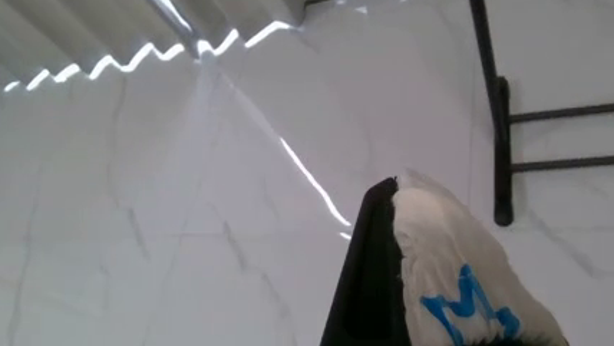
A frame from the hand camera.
**Question:** Which sits further from the lens, the point at (403, 102) or the point at (138, 154)? Reply in plain English.
**Answer:** The point at (138, 154), it's more distant.

**Question:** Which sits further from the lens, the point at (191, 94) or the point at (50, 104)? Reply in plain English.
**Answer:** The point at (50, 104), it's more distant.

**Question:** Which sits further from the lens, the point at (290, 86) or the point at (596, 58)? Reply in plain English.
**Answer:** The point at (290, 86), it's more distant.

**Question:** depth of the point at (137, 195)
No need to be exact. Reply in plain English.
**Answer:** 1.5 meters or so.

**Question:** For the log: distance between the point at (403, 102) and the point at (138, 154)? No need to be exact. Reply in plain English.
**Answer:** That's roughly 0.9 meters.

**Question:** how far away is the point at (137, 195) from the point at (290, 86)
No need to be exact. Reply in plain English.
**Answer:** Around 0.6 meters, point to point.

